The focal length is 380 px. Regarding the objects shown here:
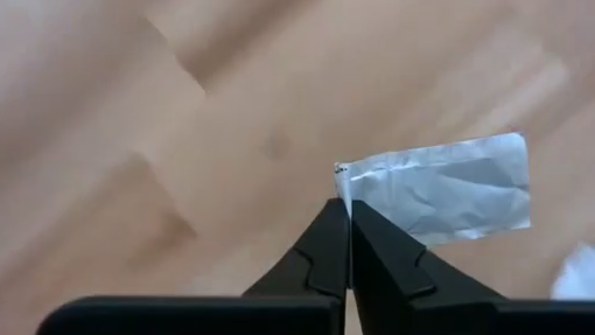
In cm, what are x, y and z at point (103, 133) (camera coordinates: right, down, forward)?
(-8.6, -1.5, 16.9)

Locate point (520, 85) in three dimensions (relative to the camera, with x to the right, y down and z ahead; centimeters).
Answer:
(8.3, -3.0, 13.6)

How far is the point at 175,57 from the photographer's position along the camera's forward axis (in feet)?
0.531

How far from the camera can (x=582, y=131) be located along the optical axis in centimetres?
13.3

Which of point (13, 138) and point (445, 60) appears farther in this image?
point (13, 138)

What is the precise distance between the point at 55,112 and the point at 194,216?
0.268ft

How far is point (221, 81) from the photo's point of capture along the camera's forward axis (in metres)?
0.158

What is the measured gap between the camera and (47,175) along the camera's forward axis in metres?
0.174

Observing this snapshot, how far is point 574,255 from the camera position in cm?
13.4

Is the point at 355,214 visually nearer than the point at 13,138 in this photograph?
Yes

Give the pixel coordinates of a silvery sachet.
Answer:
(441, 188)

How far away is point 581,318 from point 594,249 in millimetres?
124

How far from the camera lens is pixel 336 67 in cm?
14.9

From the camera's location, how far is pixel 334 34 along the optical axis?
5.87 inches

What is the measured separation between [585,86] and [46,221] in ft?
0.753

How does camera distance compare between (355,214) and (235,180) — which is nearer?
(355,214)

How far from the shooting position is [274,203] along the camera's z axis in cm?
15.5
